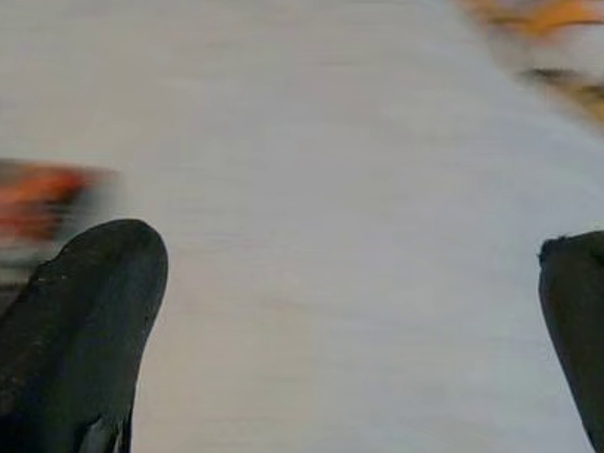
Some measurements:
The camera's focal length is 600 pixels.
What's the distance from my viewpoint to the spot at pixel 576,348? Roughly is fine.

9 centimeters

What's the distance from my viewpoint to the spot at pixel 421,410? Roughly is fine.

29 centimeters

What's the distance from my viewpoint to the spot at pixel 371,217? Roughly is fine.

38 centimeters

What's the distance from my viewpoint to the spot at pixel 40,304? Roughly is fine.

7 centimeters

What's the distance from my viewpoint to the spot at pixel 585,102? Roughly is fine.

49 centimeters

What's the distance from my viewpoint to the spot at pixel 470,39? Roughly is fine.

59 centimeters

